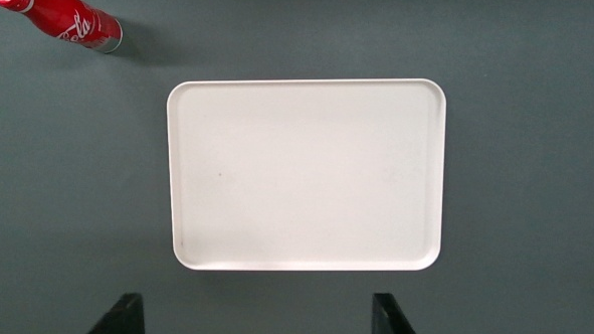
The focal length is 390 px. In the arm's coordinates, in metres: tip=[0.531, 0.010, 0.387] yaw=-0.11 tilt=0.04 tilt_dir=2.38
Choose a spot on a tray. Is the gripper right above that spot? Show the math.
Tray: at (299, 175)
Spot straight below the gripper: (281, 175)
Gap right in the image ≈ 0.025 m
Gap up in the image ≈ 0.000 m
Image right, in the arm's axes = (cos(yaw), sin(yaw)) = (cos(-0.11), sin(-0.11)) = (0.994, -0.110)
Image up, in the arm's axes = (-sin(yaw), cos(yaw)) = (0.110, 0.994)
Move = gap right × image right + gap up × image up = 0.025 × (0.994, -0.110) + 0.000 × (0.110, 0.994) = (0.025, -0.003) m
New position = tip + move = (0.531, 0.010) + (0.025, -0.003) = (0.556, 0.007) m
Length of the move = √(0.025² + (-0.003)²) = 0.025 m
Lined up (within 0.02 m)? 0.025 ≥ 0.02, so no
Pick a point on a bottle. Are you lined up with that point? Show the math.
Bottle: at (55, 10)
Spot straight below the gripper: (281, 175)
Gap right in the image ≈ -0.226 m
Gap up in the image ≈ 0.194 m
Image right, in the arm's axes = (cos(yaw), sin(yaw)) = (cos(-0.11), sin(-0.11)) = (0.994, -0.110)
Image up, in the arm's axes = (-sin(yaw), cos(yaw)) = (0.110, 0.994)
Move = gap right × image right + gap up × image up = -0.226 × (0.994, -0.110) + 0.194 × (0.110, 0.994) = (-0.203, 0.218) m
New position = tip + move = (0.531, 0.010) + (-0.203, 0.218) = (0.328, 0.228) m
Length of the move = √((-0.203)² + 0.218²) = 0.298 m
Lined up (within 0.02 m)? 0.298 ≥ 0.02, so no
